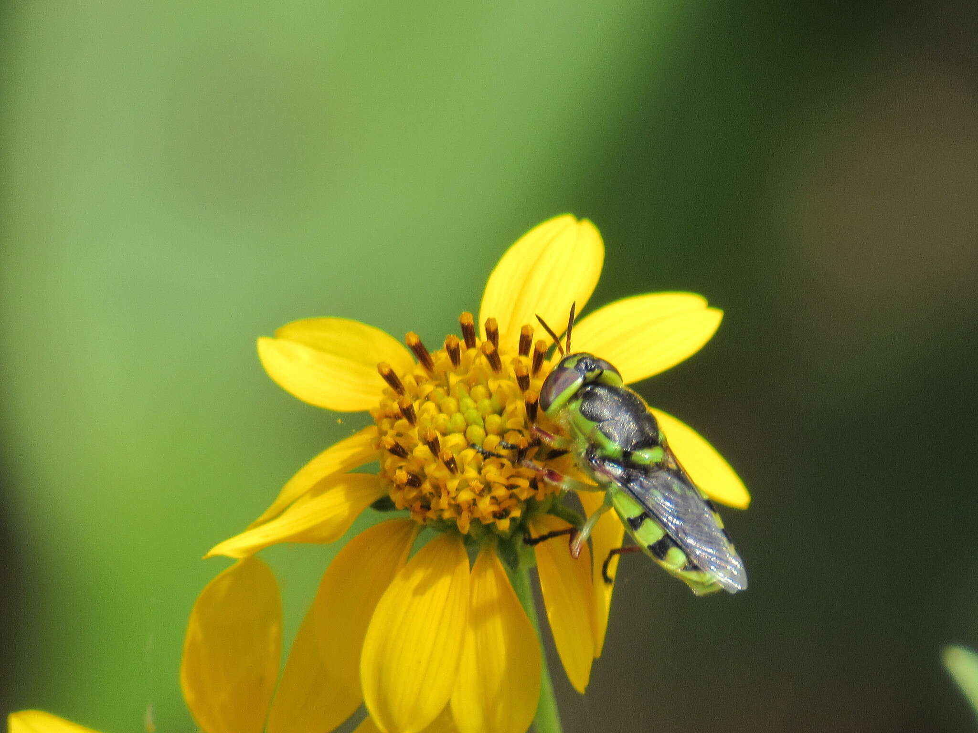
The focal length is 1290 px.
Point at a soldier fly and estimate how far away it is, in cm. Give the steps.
Location: (634, 473)
Edges: (538, 317), (731, 592)
Apparent size = √((731 − 538)² + (592 − 317)²) = 336 px
True size ≈ 1.2 cm
Distance = focal length × true size ÷ apparent size = 1290 × 1.2 ÷ 336 = 4.6 cm
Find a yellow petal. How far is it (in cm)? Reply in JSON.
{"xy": [566, 600], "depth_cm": 4.5}
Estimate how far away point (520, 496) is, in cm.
4.6
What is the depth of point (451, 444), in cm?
4.7
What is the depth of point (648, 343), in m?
0.051
